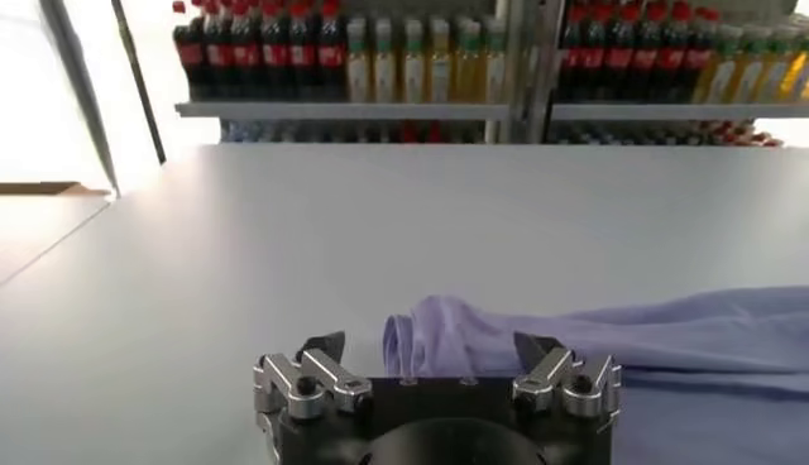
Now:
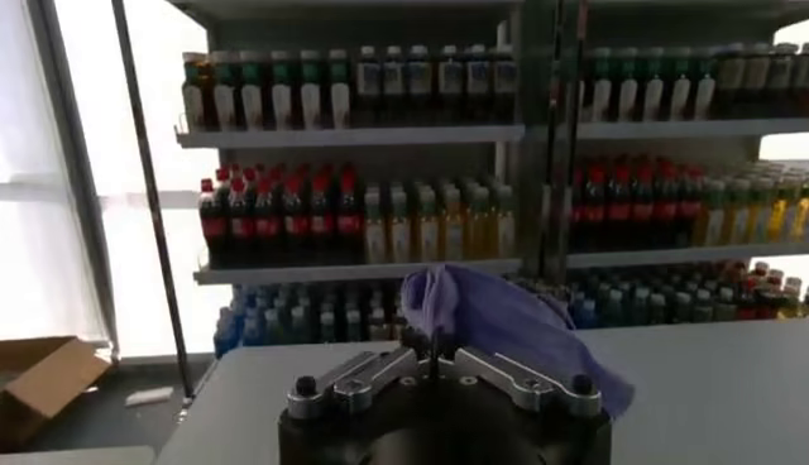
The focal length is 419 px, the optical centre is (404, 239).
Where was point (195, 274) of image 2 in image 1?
[176, 106]
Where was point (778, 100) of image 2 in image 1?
out of view
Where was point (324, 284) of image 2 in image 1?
[310, 124]
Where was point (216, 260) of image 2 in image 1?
[196, 92]
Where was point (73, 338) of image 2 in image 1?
[76, 183]
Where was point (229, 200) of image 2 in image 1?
[204, 25]
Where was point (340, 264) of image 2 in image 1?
[322, 101]
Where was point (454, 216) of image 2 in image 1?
[441, 54]
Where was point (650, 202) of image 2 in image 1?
[654, 49]
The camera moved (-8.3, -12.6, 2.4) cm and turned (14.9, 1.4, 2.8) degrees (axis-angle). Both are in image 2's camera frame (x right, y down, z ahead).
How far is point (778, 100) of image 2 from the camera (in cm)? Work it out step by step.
Same point in image 1: out of view, so can't triangulate
Estimated depth ≈ 116.1 cm
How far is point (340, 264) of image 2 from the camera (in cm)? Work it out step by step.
Same point in image 1: (322, 101)
Lens distortion: small
Without the rotation = (322, 101) rotated by (-14.9, -1.4, -2.8) degrees = (312, 218)
Parallax in y = 218 − 264 = -46 px
Pixels from centre = 218 − 239 = -21 px
Depth = (focal length × move down − pixels from centre × move ahead) ÷ parallax = (419 × (-12.6) − (-21) × 2.4) ÷ (-46) = (-5279.4 − (-50.4)) ÷ (-46) = -5229 ÷ (-46) = 113.7 cm
